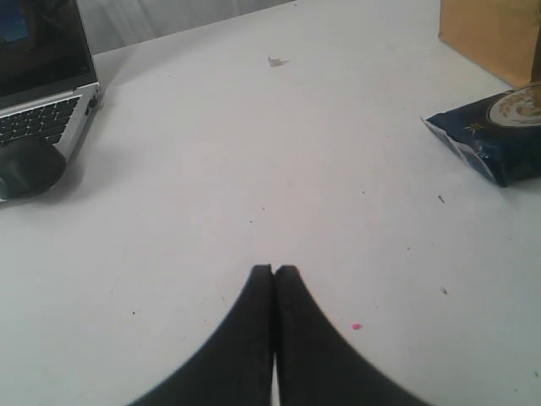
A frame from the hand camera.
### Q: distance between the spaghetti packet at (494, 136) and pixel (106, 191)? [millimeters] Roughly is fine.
348 millimetres

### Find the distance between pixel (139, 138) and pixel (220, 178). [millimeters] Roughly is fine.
150 millimetres

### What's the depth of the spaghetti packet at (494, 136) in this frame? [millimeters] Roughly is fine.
297 millimetres

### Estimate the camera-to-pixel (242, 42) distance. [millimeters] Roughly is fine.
639 millimetres

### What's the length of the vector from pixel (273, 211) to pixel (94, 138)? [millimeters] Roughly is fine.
290 millimetres

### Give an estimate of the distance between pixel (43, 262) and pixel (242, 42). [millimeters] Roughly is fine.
425 millimetres

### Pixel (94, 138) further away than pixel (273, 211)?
Yes

